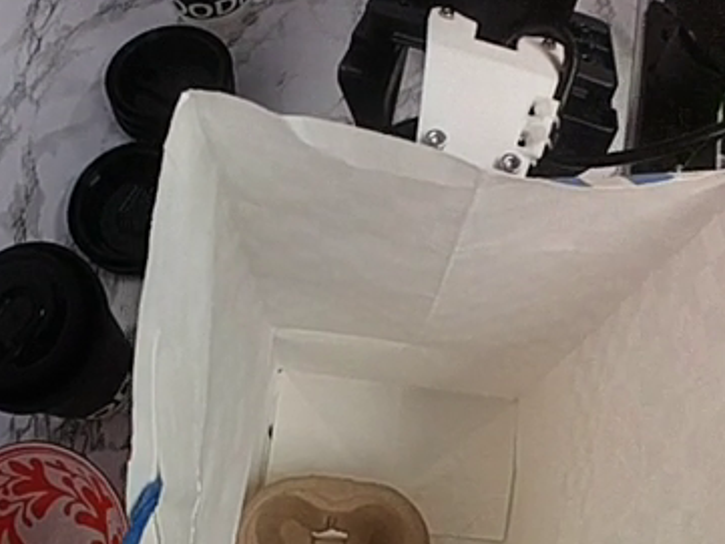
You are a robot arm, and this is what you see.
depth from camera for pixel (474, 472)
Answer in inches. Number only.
15.7
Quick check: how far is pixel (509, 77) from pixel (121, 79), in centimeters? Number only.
31.3
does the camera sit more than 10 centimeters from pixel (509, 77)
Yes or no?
Yes
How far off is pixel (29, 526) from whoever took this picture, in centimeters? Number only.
35.4
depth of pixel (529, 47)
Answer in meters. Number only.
0.243
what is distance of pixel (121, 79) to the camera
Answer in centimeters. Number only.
44.4
